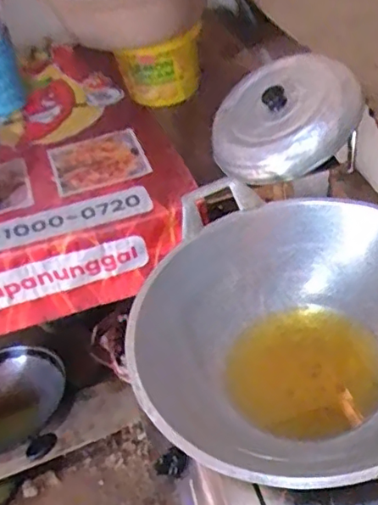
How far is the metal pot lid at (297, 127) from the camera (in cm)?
88.8
